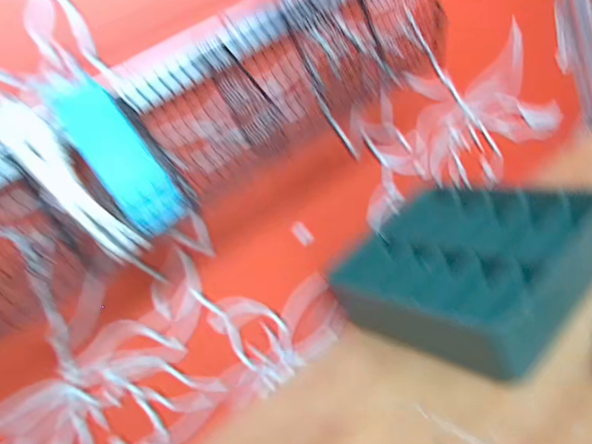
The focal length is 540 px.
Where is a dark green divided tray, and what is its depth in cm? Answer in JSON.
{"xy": [470, 279], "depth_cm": 63.8}
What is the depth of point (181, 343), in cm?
68.4
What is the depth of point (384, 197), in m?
0.798
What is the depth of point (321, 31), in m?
0.693
